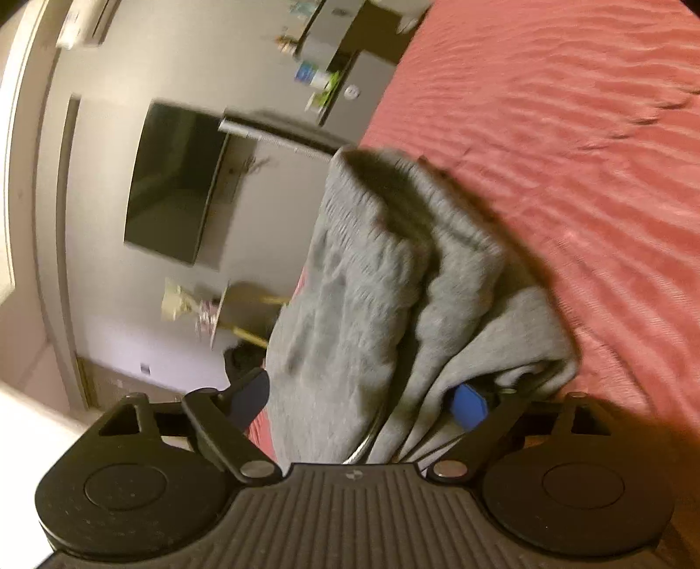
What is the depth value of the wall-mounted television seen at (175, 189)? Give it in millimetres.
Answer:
Approximately 1802 mm
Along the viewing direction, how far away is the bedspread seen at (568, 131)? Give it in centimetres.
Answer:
Approximately 13.2 cm
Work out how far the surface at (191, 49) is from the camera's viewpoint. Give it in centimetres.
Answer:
Approximately 128.7 cm
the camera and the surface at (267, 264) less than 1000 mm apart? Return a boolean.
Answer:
False
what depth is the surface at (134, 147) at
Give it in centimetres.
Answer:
Approximately 159.0 cm
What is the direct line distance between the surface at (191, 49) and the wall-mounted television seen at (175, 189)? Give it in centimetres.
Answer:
Approximately 92.7 cm
